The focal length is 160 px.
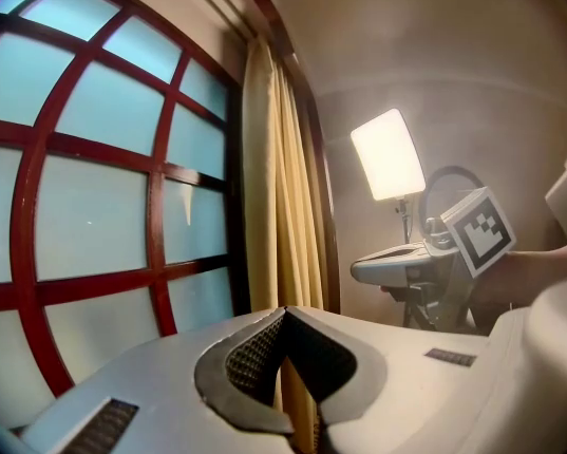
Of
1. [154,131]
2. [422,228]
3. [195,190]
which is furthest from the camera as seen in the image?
[422,228]

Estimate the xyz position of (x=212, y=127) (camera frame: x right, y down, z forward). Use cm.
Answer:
(-26.3, -37.1, 51.0)

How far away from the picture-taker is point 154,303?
28.6 cm

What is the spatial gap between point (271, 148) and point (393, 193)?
66.6 centimetres

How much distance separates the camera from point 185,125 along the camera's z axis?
0.401m

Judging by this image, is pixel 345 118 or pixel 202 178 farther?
pixel 345 118

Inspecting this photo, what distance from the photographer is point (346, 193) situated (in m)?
1.229

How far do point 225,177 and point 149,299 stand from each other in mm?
451

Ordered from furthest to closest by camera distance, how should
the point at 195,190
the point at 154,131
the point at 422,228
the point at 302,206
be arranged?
the point at 422,228
the point at 302,206
the point at 195,190
the point at 154,131

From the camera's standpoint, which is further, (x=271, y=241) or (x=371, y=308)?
(x=371, y=308)

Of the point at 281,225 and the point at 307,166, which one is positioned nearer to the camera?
the point at 281,225

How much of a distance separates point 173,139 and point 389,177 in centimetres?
91.1

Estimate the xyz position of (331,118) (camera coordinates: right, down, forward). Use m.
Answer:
(0.442, -1.019, 1.297)

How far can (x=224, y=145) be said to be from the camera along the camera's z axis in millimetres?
565

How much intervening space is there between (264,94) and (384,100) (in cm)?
139.2

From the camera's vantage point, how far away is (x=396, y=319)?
3.522 ft

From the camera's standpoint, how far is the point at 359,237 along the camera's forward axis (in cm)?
118.6

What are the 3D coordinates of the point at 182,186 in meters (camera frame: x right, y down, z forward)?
(-0.282, -0.114, 0.397)

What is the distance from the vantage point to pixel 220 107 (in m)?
0.543

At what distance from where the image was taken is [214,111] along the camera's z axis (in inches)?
20.34

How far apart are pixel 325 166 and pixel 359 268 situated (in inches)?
30.75

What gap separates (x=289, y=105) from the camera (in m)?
0.700

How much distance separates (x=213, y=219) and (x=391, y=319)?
1.524m
